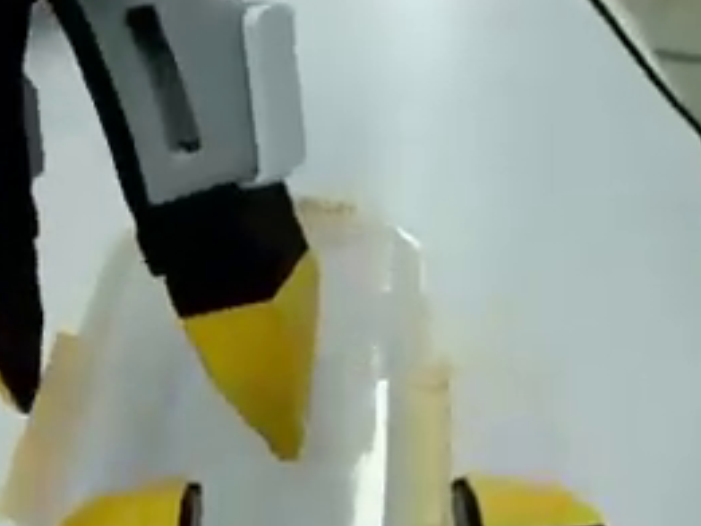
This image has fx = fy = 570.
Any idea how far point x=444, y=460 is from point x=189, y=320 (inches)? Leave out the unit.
5.2
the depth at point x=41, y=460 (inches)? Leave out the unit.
8.2
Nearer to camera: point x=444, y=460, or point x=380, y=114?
point x=444, y=460
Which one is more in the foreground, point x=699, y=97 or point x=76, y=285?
point x=76, y=285
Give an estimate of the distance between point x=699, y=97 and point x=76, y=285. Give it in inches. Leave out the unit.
79.2
